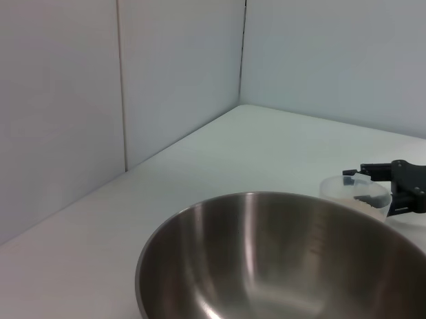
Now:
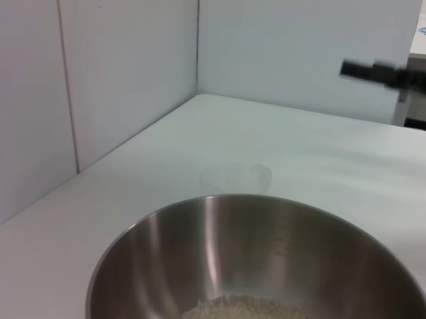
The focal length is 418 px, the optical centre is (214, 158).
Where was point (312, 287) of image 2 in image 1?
[344, 284]
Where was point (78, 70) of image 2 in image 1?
[134, 76]
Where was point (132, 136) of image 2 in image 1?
[177, 140]
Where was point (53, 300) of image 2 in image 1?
[104, 279]
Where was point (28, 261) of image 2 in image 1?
[82, 244]
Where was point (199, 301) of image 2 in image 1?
[237, 290]
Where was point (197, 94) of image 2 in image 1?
[239, 104]
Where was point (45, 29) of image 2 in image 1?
[109, 37]
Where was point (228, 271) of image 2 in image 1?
[264, 265]
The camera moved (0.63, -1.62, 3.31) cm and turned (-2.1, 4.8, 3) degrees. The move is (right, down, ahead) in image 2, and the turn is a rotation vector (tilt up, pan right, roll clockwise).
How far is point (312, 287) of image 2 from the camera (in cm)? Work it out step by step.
Match in image 1: (344, 284)
Lens distortion: small
Corrected for the turn = (344, 284) rotated by (2.1, -4.8, -3) degrees = (311, 259)
Shift in y = 259 − 287 = -28 px
Pixels from centre = 259 − 158 = 101 px
Depth = (focal length × move down − pixels from centre × move ahead) / shift = (418 × (-1.62) − 101 × 3.31) / (-28) = (-677.16 − 334.31) / (-28) = -1011.47 / (-28) = 36.1 cm
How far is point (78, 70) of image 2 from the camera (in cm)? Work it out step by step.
Match in image 1: (134, 76)
Lens distortion: small
Corrected for the turn = (134, 76) rotated by (2.1, -4.8, -3) degrees = (91, 63)
Shift in x = 91 − 78 = 13 px
Pixels from centre = 91 − 214 = -123 px
Depth = (focal length × move right − pixels from centre × move ahead) / shift = (418 × 0.63 − (-123) × 3.31) / 13 = (263.34 − (-407.13)) / 13 = 670.47 / 13 = 51.6 cm
